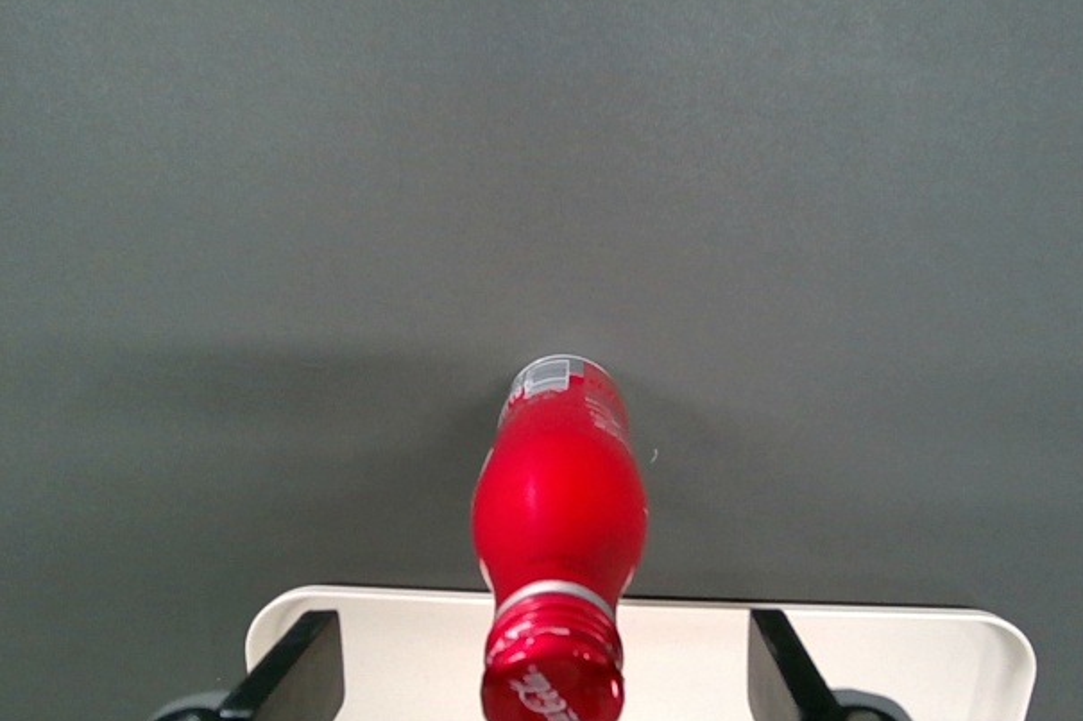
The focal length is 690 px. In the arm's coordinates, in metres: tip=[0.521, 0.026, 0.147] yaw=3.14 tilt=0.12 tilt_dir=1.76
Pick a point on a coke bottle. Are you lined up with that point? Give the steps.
Coke bottle: at (559, 500)
Where the gripper would land: (537, 622)
Error right in the image ≈ 0.006 m
Error up in the image ≈ 0.020 m
Image right, in the arm's axes = (cos(yaw), sin(yaw)) = (cos(3.14), sin(3.14)) = (-1.000, 0.002)
Image up, in the arm's axes = (-sin(yaw), cos(yaw)) = (-0.002, -1.000)
Move = error right × image right + error up × image up = 0.006 × (-1.000, 0.002) + 0.020 × (-0.002, -1.000) = (-0.006, -0.020) m
Target = tip + move = (0.521, 0.026) + (-0.006, -0.020) = (0.515, 0.006) m
Length of the move = √((-0.006)² + (-0.020)²) = 0.021 m
Lined up (within 0.02 m)? 0.021 ≥ 0.02, so no
